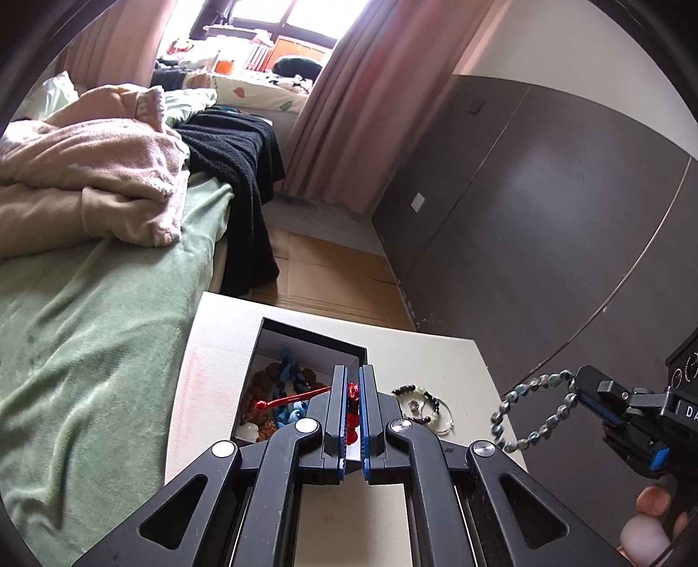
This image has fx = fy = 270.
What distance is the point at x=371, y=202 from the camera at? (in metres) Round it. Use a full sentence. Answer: The camera sees the point at x=371, y=202 at a depth of 1.6 metres.
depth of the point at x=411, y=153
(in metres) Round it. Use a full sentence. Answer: The point at x=411, y=153 sits 1.4 metres from the camera.
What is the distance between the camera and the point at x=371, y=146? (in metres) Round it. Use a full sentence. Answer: The point at x=371, y=146 appears at a camera distance of 1.3 metres.
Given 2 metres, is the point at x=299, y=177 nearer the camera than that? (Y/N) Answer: Y
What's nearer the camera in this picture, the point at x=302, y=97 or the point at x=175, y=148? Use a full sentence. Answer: Between the point at x=175, y=148 and the point at x=302, y=97, the nearer to the camera turns out to be the point at x=175, y=148.
